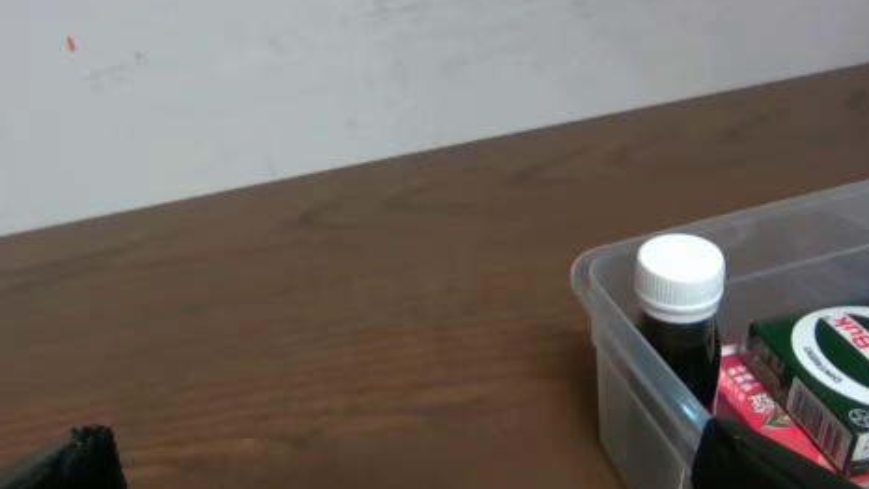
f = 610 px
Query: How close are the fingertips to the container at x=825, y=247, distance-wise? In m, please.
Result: About 0.269 meters.
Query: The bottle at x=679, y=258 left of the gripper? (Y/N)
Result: N.
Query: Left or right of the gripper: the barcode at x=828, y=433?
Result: Right.
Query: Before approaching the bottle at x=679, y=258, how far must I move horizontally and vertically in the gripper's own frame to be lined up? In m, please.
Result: Right 0.103 meters / down 0.029 meters.
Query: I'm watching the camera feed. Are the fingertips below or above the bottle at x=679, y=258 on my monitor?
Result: Below.
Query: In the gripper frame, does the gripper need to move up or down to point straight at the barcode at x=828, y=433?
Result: Down.
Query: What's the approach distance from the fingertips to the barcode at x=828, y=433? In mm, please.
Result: About 93 millimeters.
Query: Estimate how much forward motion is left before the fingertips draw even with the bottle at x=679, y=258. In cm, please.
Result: About 12.0 centimeters.
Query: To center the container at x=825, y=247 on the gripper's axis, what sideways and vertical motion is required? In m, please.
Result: Right 0.198 meters / down 0.052 meters.
